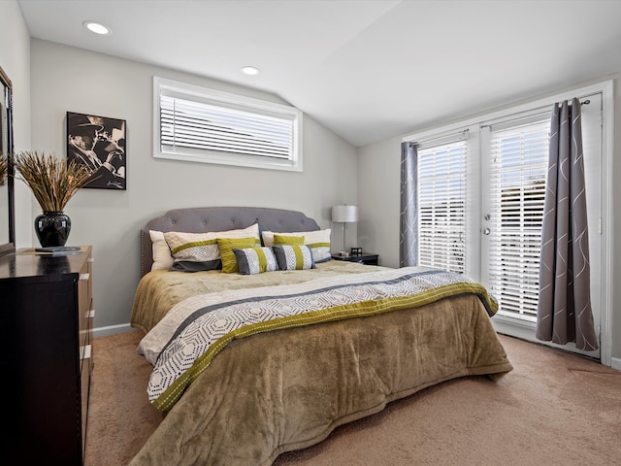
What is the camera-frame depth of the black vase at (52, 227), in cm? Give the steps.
Edge pixels: (34, 228), (71, 228)
Actual size across the view ≈ 20.8 cm
Size in the image = 71 - 34 = 37 px
Focal length ≈ 340 px
Distance from the camera = focal length * actual size / size in the image = 340 * 20.8 / 37 = 191.1 cm
